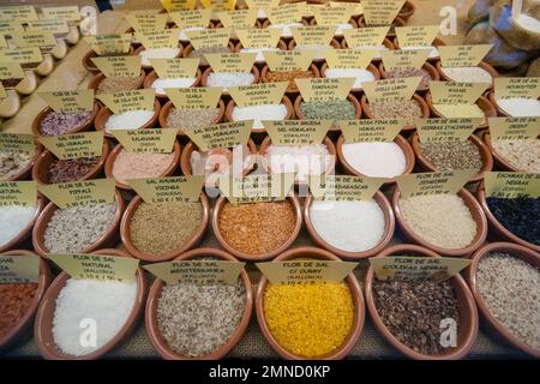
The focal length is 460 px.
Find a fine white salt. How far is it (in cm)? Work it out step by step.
Location: (90, 309)
Opposite edges: (54, 341), (136, 283)
Size in the image = sqrt((136 - 54)**2 + (341 - 283)**2) = 100 px
Real size ~ 13.4 cm
Depth = focal length * real size / size in the image = 460 * 13.4 / 100 = 61.6 cm
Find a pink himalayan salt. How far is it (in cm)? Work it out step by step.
Location: (139, 166)
Opposite edges: (113, 169), (173, 160)
Size in the image = sqrt((173 - 113)**2 + (169 - 160)**2) = 61 px
Real size ~ 10.0 cm
Depth = focal length * real size / size in the image = 460 * 10.0 / 61 = 75.4 cm
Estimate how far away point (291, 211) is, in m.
0.69
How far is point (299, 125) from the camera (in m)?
0.74
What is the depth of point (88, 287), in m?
0.63
